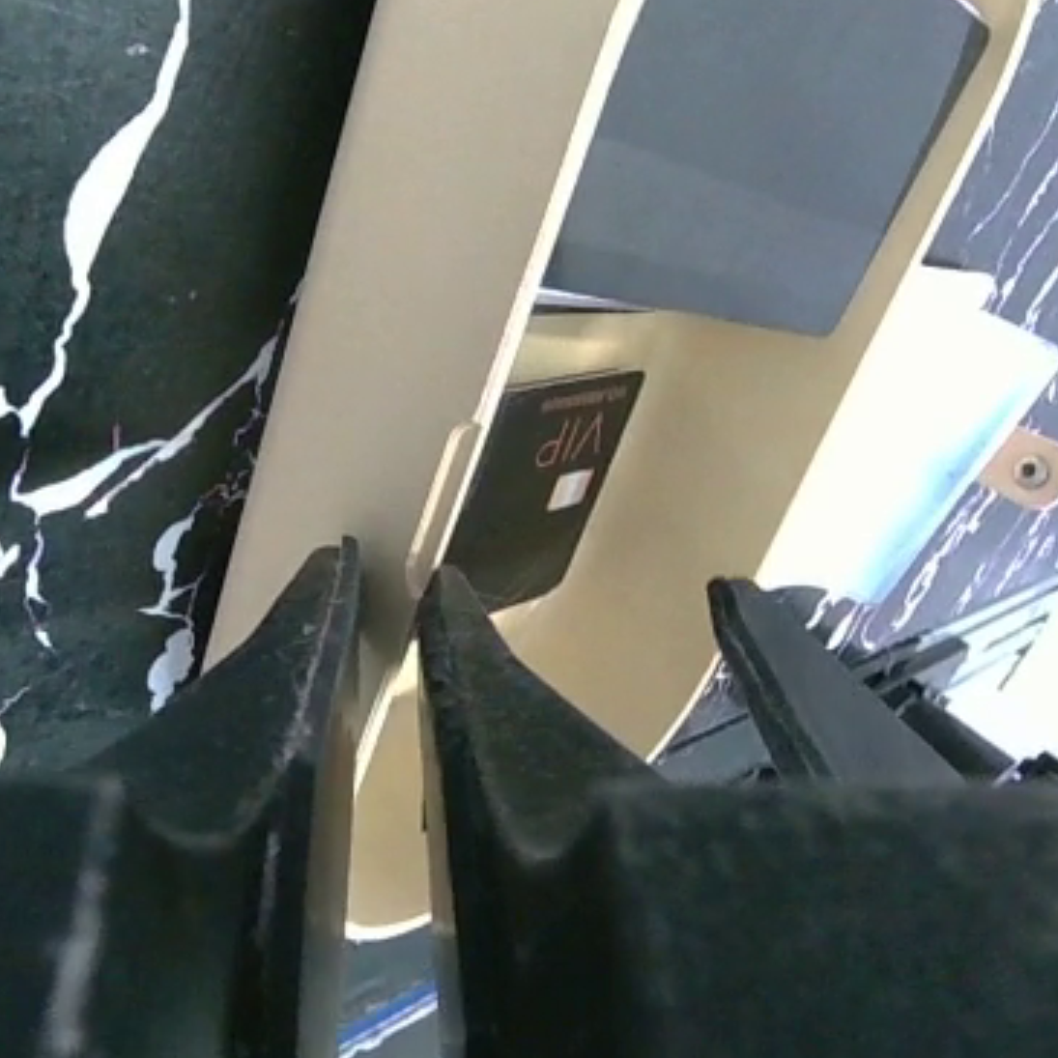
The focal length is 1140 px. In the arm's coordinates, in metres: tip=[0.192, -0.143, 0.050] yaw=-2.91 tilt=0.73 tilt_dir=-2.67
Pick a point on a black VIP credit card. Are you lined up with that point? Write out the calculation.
Black VIP credit card: pixel (555, 433)
Where the gripper would land if lowered vertically: (296, 488)
Gap right in the image ≈ 0.059 m
Gap up in the image ≈ -0.025 m (measured parallel to the ground, though from here the point appears above the landing spot)
Image right, in the arm's axes = (cos(yaw), sin(yaw)) = (cos(-2.91), sin(-2.91)) = (-0.973, -0.230)
Image up, in the arm's axes = (-sin(yaw), cos(yaw)) = (0.230, -0.973)
Move = gap right × image right + gap up × image up = 0.059 × (-0.973, -0.230) + (-0.025) × (0.230, -0.973) = (-0.063, 0.011) m
Goal = tip + move = (0.192, -0.143) + (-0.063, 0.011) = (0.129, -0.132) m
Length of the move = √((-0.063)² + 0.011²) = 0.064 m
Lined up (within 0.02 m)? 0.064 ≥ 0.02, so no
